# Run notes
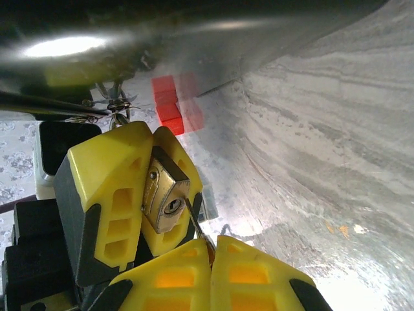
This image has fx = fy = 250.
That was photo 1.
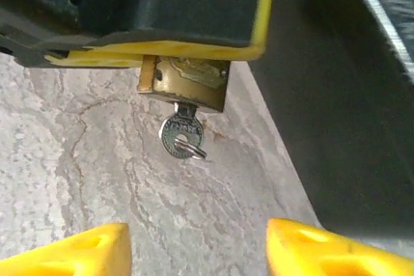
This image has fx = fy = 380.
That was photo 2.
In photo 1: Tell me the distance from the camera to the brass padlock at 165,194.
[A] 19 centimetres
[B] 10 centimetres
[B]
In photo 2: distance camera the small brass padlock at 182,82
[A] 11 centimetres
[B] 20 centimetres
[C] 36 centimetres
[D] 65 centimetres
[A]
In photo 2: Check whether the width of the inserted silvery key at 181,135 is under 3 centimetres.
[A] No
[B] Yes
[B]
